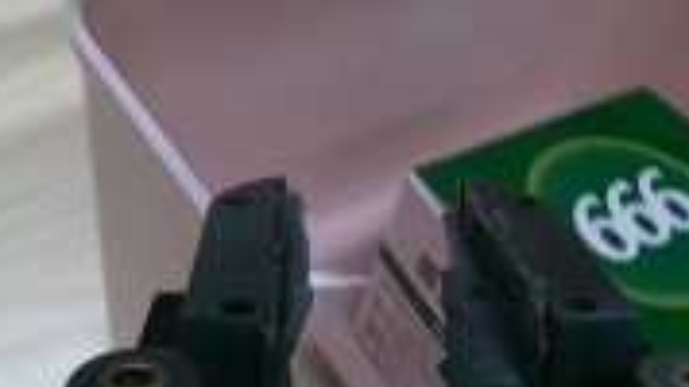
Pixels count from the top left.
Taking depth into account, the green pack near (644, 218) and the box near (141, 133) are 132 mm apart.
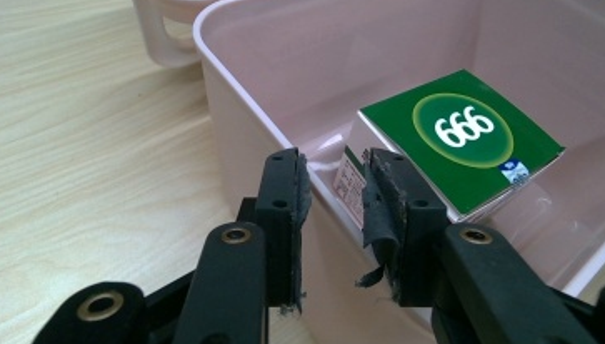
Taking depth into account, the carton near (467, 137) and the spot at pixel (340, 139) are 107 mm apart.
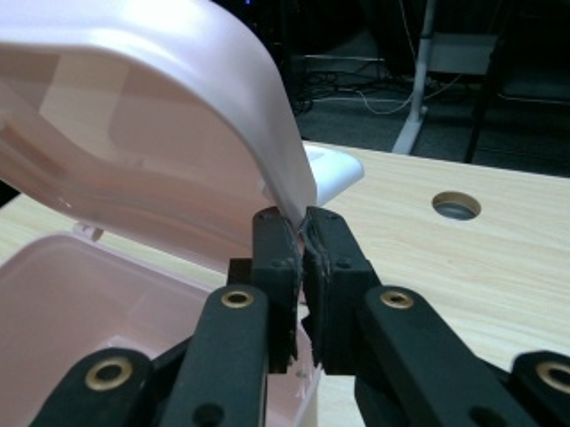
Taking depth into account, the spot at pixel (476, 84) and the spot at pixel (344, 205) are 1756 mm apart.
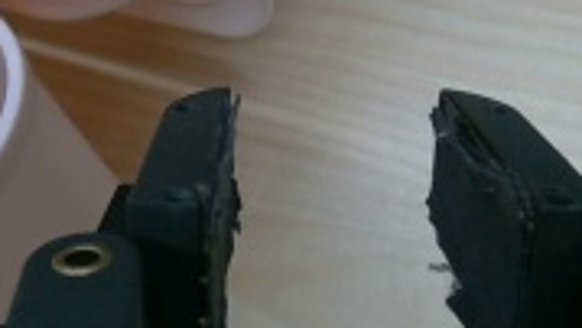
Taking depth into account, the spot at pixel (151, 287) and the spot at pixel (307, 102) are 189 mm apart.
